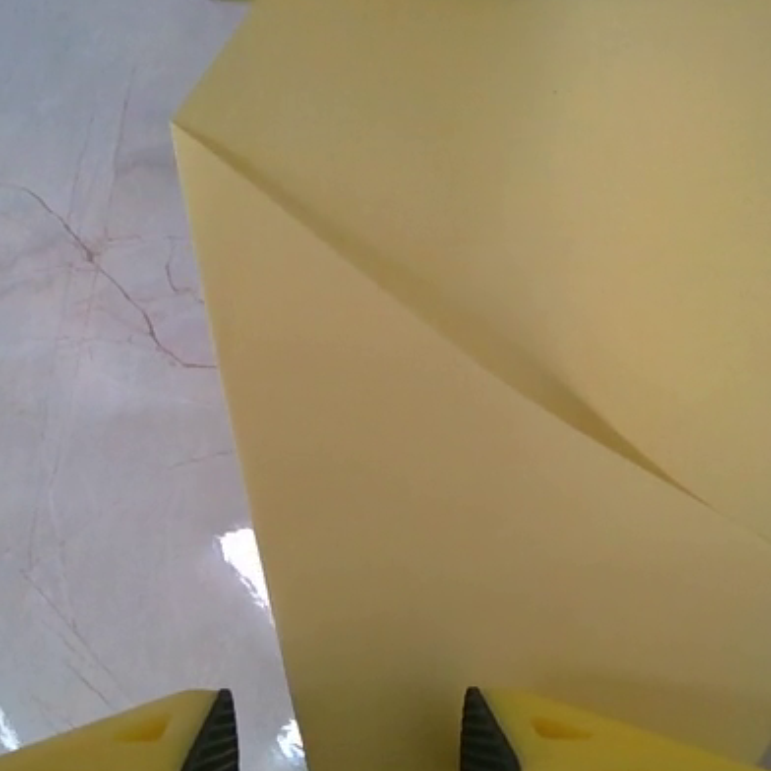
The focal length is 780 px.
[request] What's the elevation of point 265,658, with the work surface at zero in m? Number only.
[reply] 0.000
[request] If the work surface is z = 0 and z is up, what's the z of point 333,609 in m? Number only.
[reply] 0.016
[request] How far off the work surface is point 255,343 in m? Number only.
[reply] 0.017
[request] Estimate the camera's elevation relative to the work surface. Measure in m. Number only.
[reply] 0.108
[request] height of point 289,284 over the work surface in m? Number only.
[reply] 0.017
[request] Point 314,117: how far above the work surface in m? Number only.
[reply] 0.019
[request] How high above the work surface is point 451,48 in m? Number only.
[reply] 0.018
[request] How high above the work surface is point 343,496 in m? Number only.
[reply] 0.016
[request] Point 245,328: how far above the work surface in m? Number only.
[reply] 0.017
